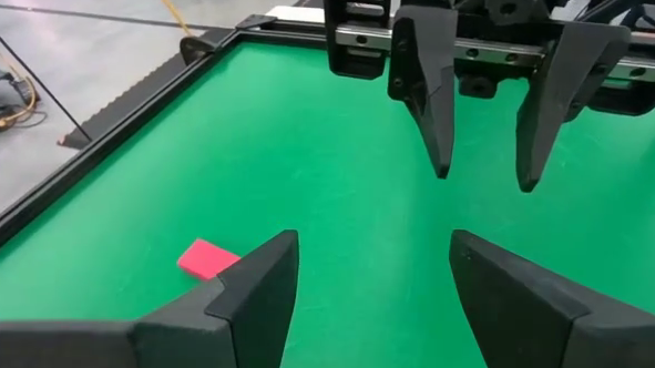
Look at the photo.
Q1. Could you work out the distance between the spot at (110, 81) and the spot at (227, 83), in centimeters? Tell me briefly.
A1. roughly 248.3 cm

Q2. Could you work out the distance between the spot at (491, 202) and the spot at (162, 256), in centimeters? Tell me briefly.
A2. roughly 34.6 cm

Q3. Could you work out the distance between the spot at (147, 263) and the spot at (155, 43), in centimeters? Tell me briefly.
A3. roughly 311.1 cm

